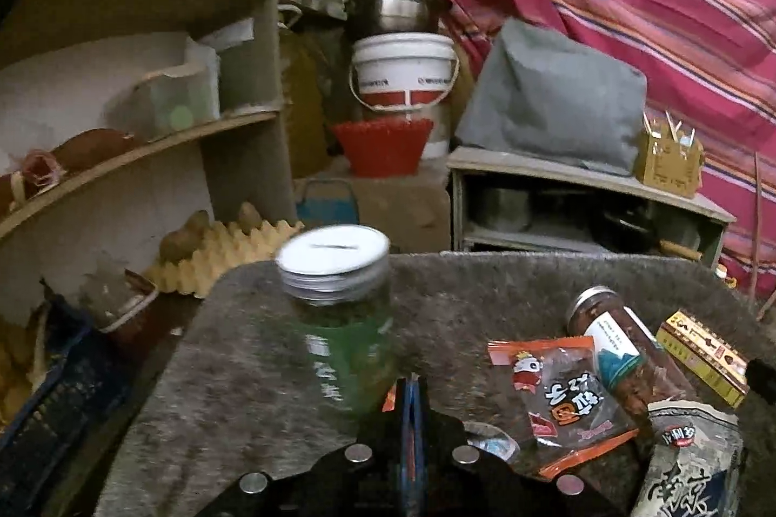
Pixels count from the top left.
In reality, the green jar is 2.0 inches wide.
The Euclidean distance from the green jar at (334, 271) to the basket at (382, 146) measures 23.9 inches.
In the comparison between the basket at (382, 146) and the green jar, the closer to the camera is the green jar.
